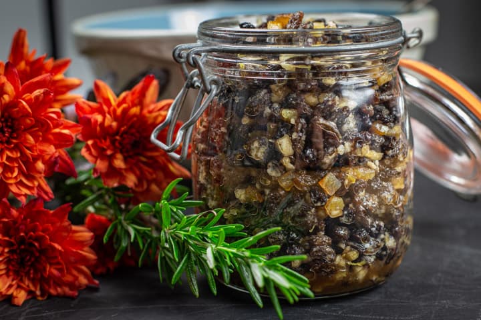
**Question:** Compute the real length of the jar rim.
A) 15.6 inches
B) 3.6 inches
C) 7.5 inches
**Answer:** B

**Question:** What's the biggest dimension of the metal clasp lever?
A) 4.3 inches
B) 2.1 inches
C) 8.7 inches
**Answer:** B

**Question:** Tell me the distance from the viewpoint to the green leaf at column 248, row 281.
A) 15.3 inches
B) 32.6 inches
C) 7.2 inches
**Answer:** A

